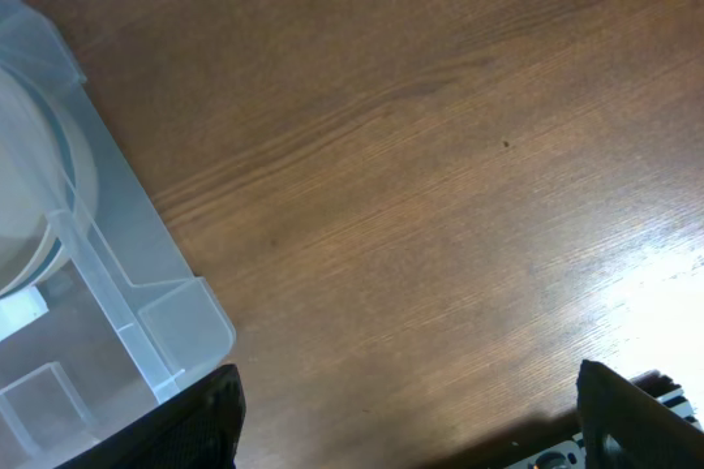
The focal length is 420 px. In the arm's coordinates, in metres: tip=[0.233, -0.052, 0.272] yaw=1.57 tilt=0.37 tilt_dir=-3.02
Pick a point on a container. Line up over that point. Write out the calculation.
Container: pixel (95, 362)
Where the gripper would land: (415, 254)
Offset right in the image ~ -0.304 m
Offset up in the image ~ -0.110 m
Image right, in the arm's axes = (cos(yaw), sin(yaw)) = (cos(1.57), sin(1.57)) = (0.001, 1.000)
Image up, in the arm's axes = (-sin(yaw), cos(yaw)) = (-1.000, 0.001)
Move = offset right * image right + offset up * image up = -0.304 * (0.001, 1.000) + (-0.110) * (-1.000, 0.001) = (0.110, -0.304) m
New position = tip + move = (0.233, -0.052) + (0.110, -0.304) = (0.343, -0.356) m
Length of the move = sqrt(0.110**2 + (-0.304)**2) = 0.323 m
Lined up before the move (within 0.02 m)? 0.323 >= 0.02, so no
